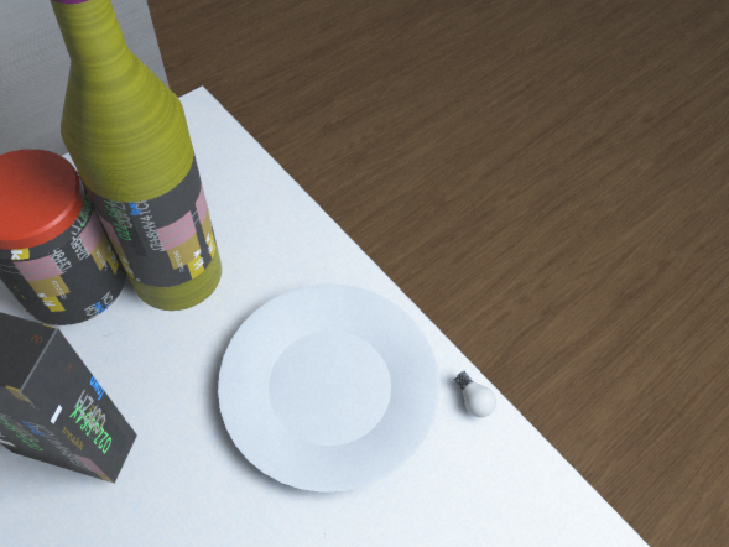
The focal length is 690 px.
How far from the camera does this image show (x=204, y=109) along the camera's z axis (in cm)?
69.5

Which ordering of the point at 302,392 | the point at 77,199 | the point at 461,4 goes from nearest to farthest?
the point at 77,199, the point at 302,392, the point at 461,4

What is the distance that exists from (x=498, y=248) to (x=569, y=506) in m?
1.09

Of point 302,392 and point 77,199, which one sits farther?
point 302,392

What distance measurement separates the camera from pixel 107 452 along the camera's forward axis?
0.47m

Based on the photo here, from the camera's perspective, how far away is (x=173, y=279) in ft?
1.75

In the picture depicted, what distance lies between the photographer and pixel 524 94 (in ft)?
5.97

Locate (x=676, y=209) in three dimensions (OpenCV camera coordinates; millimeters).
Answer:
(752, -154, 1641)

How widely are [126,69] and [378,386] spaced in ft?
0.97

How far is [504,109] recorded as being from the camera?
178.8 cm

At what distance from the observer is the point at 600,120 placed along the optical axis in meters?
1.78

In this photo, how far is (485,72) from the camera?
6.094ft

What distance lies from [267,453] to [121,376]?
13.6 centimetres

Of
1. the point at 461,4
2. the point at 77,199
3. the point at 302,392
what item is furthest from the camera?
the point at 461,4

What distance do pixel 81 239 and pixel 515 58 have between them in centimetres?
163.4

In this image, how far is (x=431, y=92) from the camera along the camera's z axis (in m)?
1.81

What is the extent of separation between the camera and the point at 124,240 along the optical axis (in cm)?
49.0

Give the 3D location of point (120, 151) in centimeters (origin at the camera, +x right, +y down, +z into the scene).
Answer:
(-14.6, -7.3, 41.2)

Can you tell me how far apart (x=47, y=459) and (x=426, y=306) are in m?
1.04

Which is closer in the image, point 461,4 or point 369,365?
point 369,365

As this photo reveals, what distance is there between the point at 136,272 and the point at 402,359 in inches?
8.59

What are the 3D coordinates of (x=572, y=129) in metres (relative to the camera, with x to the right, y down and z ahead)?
(0.538, -0.373, 1.763)
